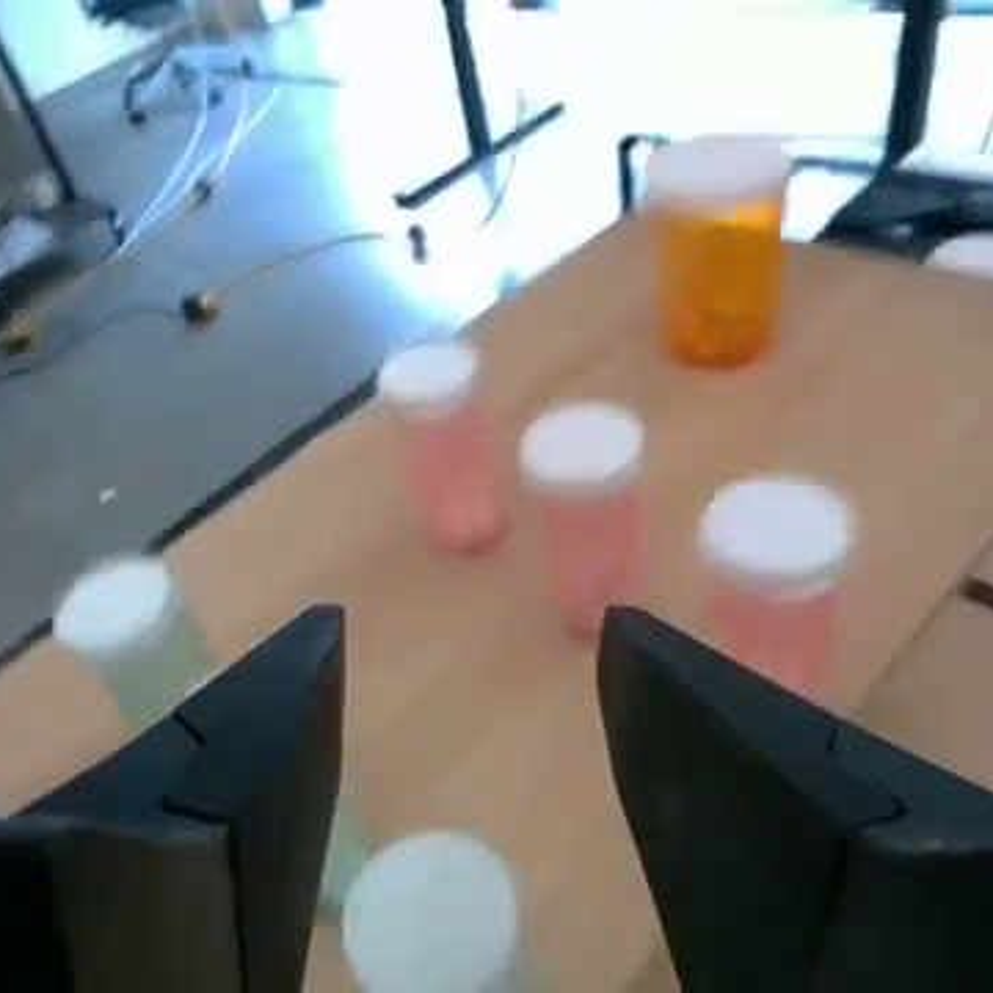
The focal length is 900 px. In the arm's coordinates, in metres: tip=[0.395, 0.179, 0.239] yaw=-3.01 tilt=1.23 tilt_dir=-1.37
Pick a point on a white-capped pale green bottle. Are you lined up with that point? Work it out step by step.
White-capped pale green bottle: at (426, 906)
Spot straight below the gripper: (512, 840)
Gap right in the picture ≈ -0.014 m
Gap up in the picture ≈ -0.009 m
Picture right, in the arm's axes = (cos(yaw), sin(yaw)) = (cos(-3.01), sin(-3.01)) = (-0.991, -0.131)
Picture up, in the arm's axes = (-sin(yaw), cos(yaw)) = (0.131, -0.991)
Move = gap right × picture right + gap up × picture up = -0.014 × (-0.991, -0.131) + (-0.009) × (0.131, -0.991) = (0.013, 0.011) m
Goal = tip + move = (0.395, 0.179) + (0.013, 0.011) = (0.408, 0.190) m
Distance to move = √(0.013² + 0.011²) = 0.017 m
Lined up (within 0.02 m)? 0.017 < 0.02, so yes
